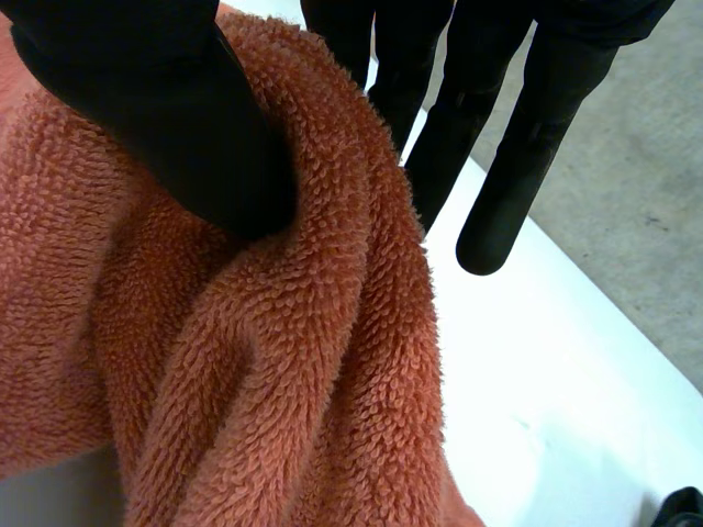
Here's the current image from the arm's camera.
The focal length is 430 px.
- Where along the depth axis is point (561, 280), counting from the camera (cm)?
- About 53.1cm.
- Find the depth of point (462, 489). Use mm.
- About 230mm.
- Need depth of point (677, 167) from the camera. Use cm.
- About 51.8cm.
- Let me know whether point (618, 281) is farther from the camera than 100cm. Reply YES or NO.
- NO.
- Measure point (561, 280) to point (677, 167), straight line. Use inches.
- About 7.6in.
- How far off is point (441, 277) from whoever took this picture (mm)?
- About 361mm.
